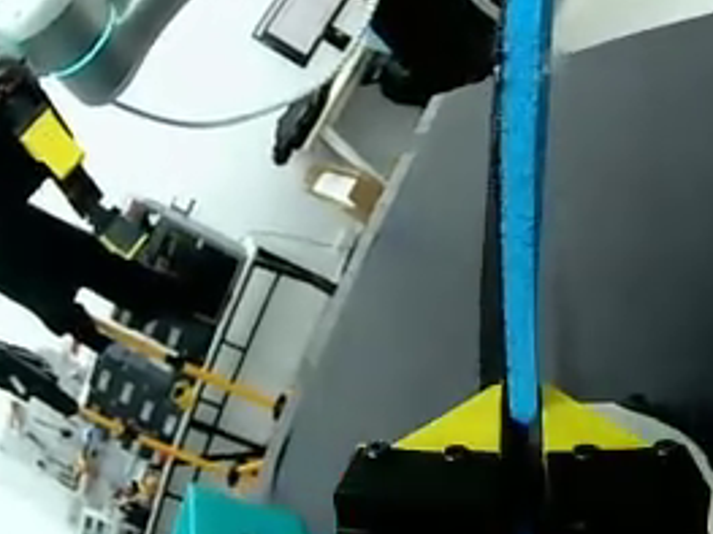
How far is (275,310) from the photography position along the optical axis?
10.816ft

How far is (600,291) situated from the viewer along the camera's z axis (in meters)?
0.387

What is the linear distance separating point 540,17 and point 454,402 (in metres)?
0.477

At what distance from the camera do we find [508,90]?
71mm

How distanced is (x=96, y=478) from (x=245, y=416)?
3.630ft

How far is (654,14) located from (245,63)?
2158mm

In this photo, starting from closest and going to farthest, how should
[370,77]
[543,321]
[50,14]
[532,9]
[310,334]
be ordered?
[532,9], [543,321], [50,14], [370,77], [310,334]

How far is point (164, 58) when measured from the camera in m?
2.936

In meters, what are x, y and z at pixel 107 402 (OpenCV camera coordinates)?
(-1.311, 0.716, 2.705)

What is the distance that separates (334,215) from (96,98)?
270.0cm

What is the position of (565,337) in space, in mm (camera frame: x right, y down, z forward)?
(151, 55, 403)

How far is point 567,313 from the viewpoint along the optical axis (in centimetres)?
41.2

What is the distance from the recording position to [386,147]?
309.5 centimetres

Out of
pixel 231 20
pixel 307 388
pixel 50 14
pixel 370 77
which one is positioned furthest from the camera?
pixel 231 20

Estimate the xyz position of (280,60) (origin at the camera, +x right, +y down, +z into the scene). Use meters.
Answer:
(-0.465, -1.116, 3.059)

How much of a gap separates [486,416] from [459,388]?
428 millimetres

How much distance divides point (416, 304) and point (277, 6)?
270.8cm

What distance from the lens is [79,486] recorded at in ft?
10.386

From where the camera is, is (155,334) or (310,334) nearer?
(155,334)

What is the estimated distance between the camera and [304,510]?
0.744 metres

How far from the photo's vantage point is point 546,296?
0.446 meters

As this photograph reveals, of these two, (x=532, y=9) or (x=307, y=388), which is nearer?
(x=532, y=9)

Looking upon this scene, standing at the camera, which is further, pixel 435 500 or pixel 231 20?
pixel 231 20
